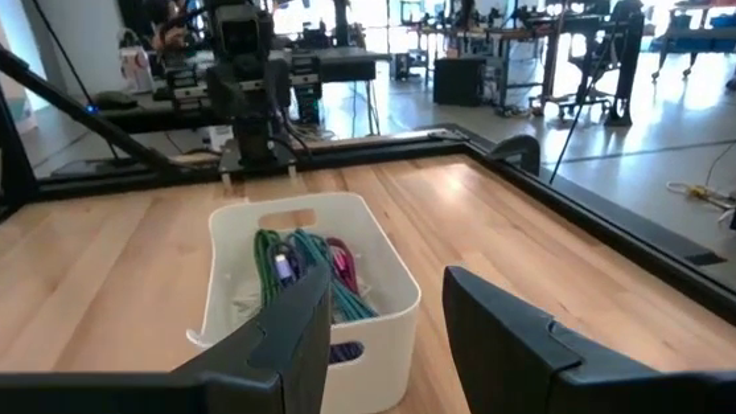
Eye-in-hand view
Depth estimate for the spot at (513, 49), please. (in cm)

~495.3 cm

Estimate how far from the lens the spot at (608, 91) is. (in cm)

~424.2 cm

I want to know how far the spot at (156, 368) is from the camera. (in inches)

~12.5 in

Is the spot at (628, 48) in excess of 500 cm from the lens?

No

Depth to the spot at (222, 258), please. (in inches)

~14.5 in

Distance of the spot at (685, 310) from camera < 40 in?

Yes

